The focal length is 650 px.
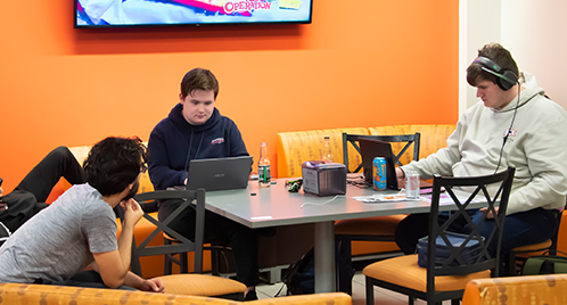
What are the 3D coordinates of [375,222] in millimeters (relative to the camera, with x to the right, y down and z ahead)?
(523, 400, 3766)

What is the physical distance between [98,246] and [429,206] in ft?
4.74

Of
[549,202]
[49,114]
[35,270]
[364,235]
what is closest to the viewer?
[35,270]

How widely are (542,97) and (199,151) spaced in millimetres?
1841

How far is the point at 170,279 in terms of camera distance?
274 centimetres

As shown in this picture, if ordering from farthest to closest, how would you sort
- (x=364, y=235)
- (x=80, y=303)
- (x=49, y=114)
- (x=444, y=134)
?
(x=444, y=134) > (x=49, y=114) > (x=364, y=235) > (x=80, y=303)

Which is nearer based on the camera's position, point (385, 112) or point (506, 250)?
point (506, 250)

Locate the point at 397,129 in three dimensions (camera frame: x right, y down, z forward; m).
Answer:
(0.95, -0.19, 5.52)

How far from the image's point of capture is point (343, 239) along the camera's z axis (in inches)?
146

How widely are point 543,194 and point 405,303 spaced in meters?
1.22

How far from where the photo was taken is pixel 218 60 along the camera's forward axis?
4.98 m

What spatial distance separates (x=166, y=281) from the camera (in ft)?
8.90

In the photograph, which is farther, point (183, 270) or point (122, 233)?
point (183, 270)

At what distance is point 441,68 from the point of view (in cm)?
576

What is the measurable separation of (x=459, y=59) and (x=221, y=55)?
2.17 metres

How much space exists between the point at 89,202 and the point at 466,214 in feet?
4.98

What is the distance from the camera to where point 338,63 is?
539cm

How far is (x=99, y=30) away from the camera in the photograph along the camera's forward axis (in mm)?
4622

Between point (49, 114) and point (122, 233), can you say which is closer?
point (122, 233)

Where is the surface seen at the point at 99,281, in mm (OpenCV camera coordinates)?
(-706, 497, 2475)

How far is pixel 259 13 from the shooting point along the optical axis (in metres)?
4.98

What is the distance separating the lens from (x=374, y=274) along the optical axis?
2.96m

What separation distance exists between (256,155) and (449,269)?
105 inches
